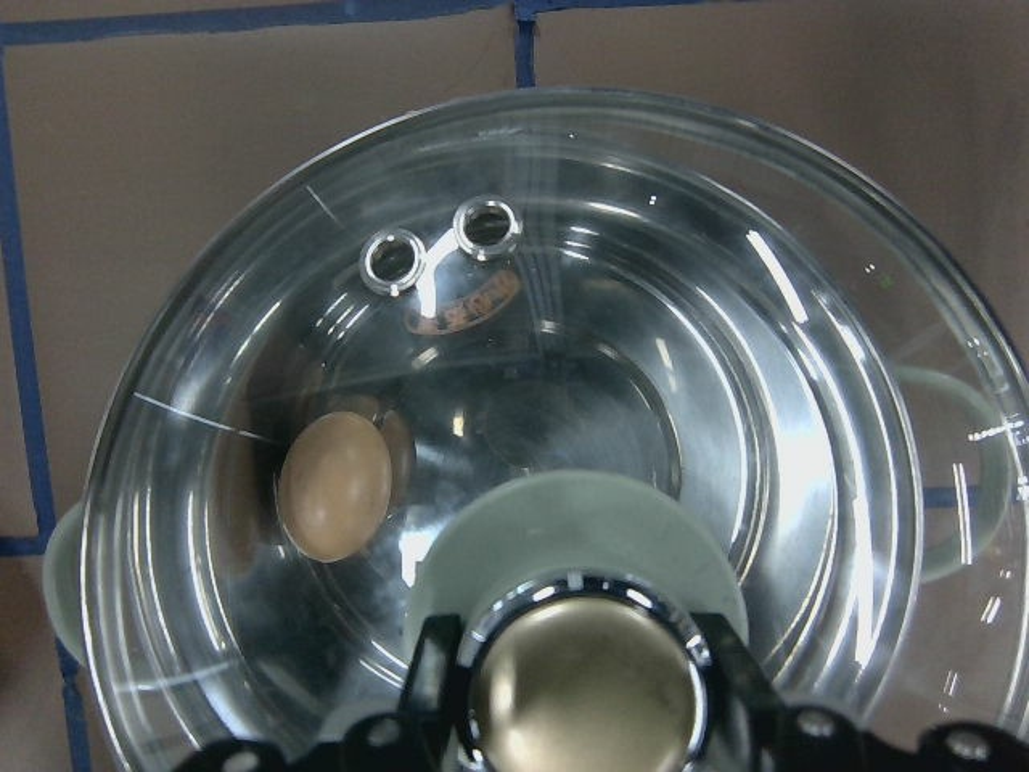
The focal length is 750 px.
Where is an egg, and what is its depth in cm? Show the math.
Position in the image: (338, 470)
Opposite edges: (319, 561), (352, 411)
Size in the image = sqrt((352 - 319)^2 + (561 - 411)^2) = 154 px
Actual size: about 5.8 cm
Distance from the camera = focal length * actual size / size in the image = 750 * 5.8 / 154 = 28.2 cm
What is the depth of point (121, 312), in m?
0.349
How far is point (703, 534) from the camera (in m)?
0.157
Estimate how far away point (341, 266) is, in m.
0.231
